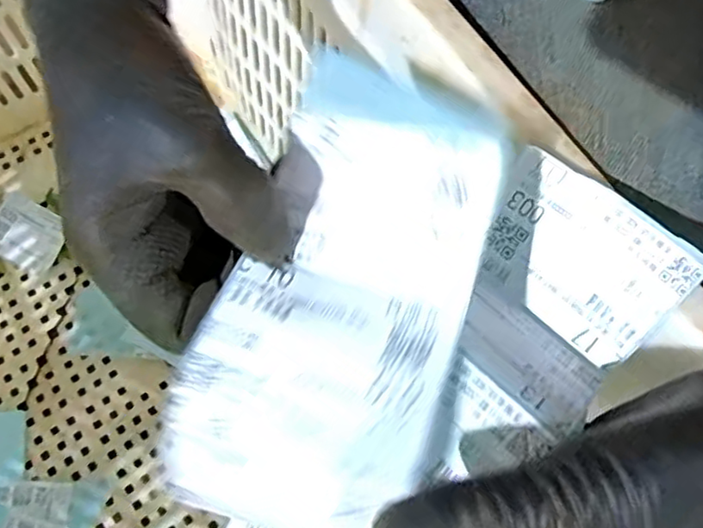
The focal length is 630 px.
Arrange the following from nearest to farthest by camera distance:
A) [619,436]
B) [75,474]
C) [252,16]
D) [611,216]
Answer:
[619,436]
[611,216]
[252,16]
[75,474]

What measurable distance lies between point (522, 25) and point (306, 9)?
0.14 metres

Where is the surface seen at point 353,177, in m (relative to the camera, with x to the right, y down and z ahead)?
(0.001, -0.028, 0.206)

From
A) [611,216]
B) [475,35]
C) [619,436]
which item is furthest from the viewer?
[475,35]

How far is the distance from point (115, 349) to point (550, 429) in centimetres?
39.7

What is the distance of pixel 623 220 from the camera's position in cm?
21.4

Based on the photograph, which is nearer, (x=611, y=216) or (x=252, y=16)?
(x=611, y=216)

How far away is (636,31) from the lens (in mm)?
228

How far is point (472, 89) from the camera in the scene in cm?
24.4

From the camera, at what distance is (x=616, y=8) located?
9.03 inches

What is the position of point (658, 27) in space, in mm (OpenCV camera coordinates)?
(110, -85, 226)

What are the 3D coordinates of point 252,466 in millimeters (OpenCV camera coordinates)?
(-28, 58, 183)

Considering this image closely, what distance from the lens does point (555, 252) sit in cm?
22.8

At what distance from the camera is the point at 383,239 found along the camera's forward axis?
7.86 inches

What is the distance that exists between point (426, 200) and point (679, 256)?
8.5 cm

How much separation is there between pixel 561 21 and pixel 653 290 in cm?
10.7

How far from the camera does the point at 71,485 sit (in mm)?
456

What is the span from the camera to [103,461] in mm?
466

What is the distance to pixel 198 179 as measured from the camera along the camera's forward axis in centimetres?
18.3

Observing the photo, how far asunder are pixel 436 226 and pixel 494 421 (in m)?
0.06

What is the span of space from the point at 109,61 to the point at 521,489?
0.539 ft

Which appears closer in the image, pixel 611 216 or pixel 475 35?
pixel 611 216

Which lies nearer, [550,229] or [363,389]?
[363,389]
